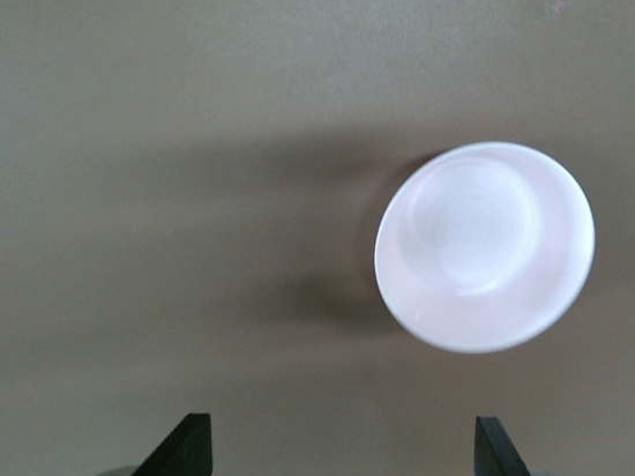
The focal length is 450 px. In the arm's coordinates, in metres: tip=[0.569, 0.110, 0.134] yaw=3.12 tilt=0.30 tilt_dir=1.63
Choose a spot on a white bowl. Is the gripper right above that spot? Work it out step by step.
White bowl: pixel (486, 245)
Going straight down, the gripper lands at: (351, 265)
Gap right in the picture ~ 0.089 m
Gap up in the picture ~ 0.013 m
Picture right, in the arm's axes = (cos(yaw), sin(yaw)) = (cos(3.12), sin(3.12)) = (-1.000, 0.022)
Picture up, in the arm's axes = (-sin(yaw), cos(yaw)) = (-0.022, -1.000)
Move = gap right * picture right + gap up * picture up = 0.089 * (-1.000, 0.022) + 0.013 * (-0.022, -1.000) = (-0.089, -0.011) m
Target = tip + move = (0.569, 0.110) + (-0.089, -0.011) = (0.480, 0.099) m
Length of the move = sqrt((-0.089)**2 + (-0.011)**2) = 0.090 m
Lined up (within 0.02 m)? 0.090 >= 0.02, so no
